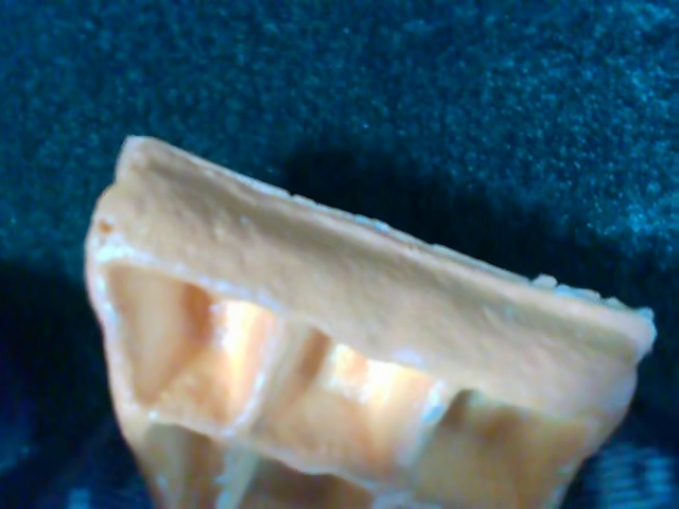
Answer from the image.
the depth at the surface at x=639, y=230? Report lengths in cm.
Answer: 13.5 cm.
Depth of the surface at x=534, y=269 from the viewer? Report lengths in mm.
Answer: 136 mm.
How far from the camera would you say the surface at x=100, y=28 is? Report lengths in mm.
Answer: 127 mm.
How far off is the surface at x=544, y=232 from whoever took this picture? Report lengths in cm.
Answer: 13.5 cm.
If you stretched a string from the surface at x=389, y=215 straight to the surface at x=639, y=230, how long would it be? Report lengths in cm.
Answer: 5.2 cm.
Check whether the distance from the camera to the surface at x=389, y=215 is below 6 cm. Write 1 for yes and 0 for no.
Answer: 0
